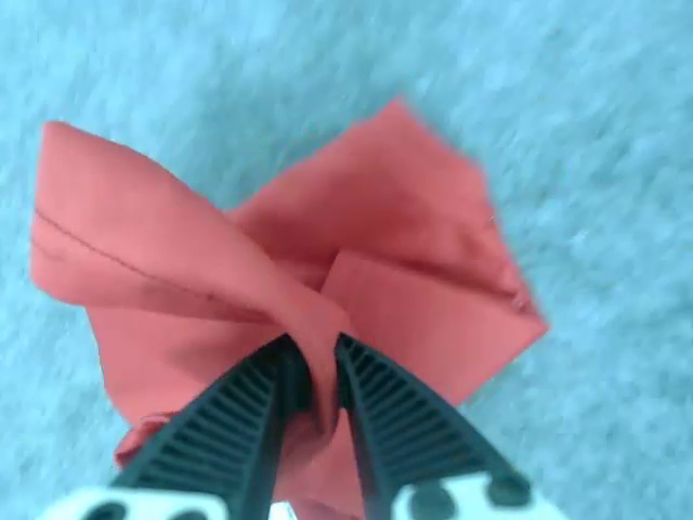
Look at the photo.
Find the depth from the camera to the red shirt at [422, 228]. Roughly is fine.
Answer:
8 in
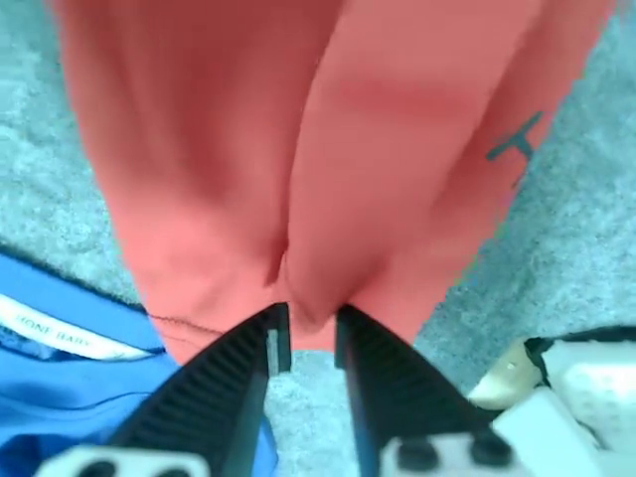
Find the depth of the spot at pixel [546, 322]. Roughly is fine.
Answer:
8 in
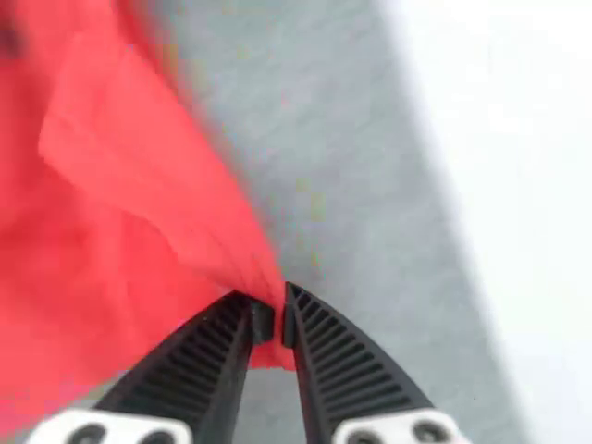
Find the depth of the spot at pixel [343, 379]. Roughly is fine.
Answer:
4 in
